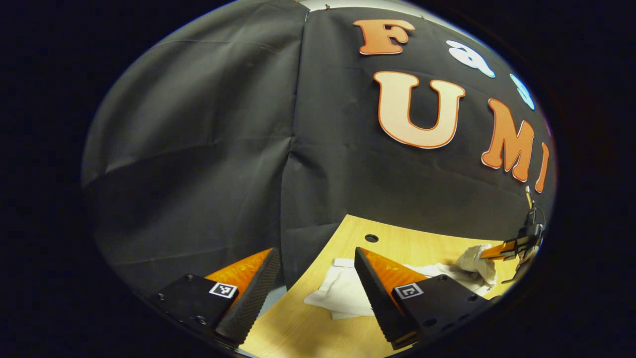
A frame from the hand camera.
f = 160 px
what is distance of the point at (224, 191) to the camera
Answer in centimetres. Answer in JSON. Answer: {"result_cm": 44.1}
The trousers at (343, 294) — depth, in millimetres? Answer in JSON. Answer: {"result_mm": 283}
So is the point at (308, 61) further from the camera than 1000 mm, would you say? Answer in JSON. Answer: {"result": false}
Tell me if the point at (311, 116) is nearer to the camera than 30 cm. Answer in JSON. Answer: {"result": false}
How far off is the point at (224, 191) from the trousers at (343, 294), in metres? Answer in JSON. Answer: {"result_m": 0.470}
